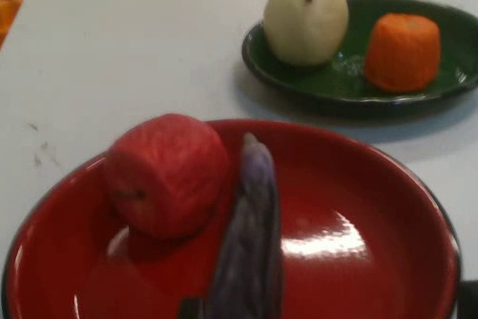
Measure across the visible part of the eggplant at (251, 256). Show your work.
Real size ≈ 3.3 cm
Edges: (219, 251), (281, 261)
Apparent size = √((281 − 219)² + (261 − 251)²) = 63 px
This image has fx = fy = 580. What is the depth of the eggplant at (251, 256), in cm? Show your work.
Distance from the camera = focal length × real size ÷ apparent size = 580 × 3.3 ÷ 63 = 30.4 cm
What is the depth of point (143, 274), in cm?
34.3
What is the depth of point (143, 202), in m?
0.35
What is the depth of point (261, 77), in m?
0.47
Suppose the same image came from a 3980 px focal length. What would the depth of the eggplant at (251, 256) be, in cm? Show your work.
Distance from the camera = focal length × real size ÷ apparent size = 3980 × 3.3 ÷ 63 = 208.5 cm
